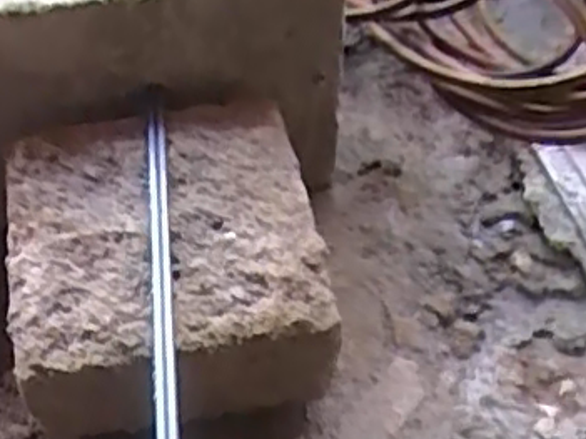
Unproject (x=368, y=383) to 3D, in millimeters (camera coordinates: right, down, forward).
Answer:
(52, 114, 673)

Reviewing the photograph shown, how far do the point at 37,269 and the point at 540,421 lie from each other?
1.116 ft

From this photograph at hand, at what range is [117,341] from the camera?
1.814ft

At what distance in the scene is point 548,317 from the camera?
698 millimetres

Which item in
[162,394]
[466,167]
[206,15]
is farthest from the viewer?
[466,167]

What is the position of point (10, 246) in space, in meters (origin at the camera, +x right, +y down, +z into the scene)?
(-0.179, 0.017, 0.590)

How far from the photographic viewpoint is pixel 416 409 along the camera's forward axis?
656 millimetres

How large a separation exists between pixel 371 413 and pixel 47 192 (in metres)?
0.265

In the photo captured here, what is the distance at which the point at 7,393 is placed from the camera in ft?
2.184

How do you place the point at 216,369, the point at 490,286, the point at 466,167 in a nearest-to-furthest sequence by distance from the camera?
the point at 216,369, the point at 490,286, the point at 466,167

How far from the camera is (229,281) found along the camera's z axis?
57.8 cm

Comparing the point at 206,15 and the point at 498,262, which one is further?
the point at 498,262

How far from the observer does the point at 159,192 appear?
0.619m

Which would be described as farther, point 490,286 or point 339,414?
point 490,286

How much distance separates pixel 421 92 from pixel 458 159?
0.269 ft

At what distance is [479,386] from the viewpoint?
66.9cm

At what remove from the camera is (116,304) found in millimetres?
563

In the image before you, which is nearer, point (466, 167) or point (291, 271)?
point (291, 271)

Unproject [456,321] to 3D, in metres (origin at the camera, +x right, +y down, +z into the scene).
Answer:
(0.117, 0.074, 0.707)

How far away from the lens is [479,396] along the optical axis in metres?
0.665

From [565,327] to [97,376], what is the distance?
13.12 inches

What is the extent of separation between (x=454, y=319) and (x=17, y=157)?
33.3 centimetres

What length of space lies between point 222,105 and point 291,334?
0.187 meters
